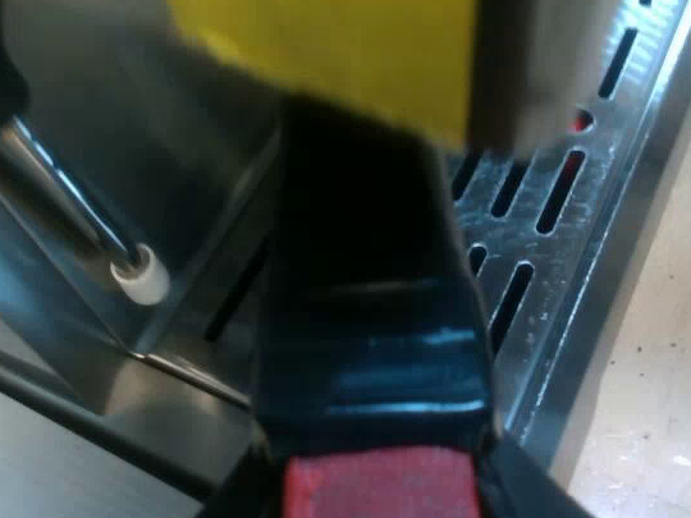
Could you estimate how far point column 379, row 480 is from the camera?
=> roughly 7.8 centimeters
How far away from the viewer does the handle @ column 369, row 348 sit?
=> roughly 8.1 centimeters
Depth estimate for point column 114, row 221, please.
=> roughly 19.8 centimeters
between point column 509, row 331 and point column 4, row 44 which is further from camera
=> point column 509, row 331
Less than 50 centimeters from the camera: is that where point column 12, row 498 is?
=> yes
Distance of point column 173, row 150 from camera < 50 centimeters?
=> yes
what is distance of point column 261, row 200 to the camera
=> roughly 26.3 centimeters
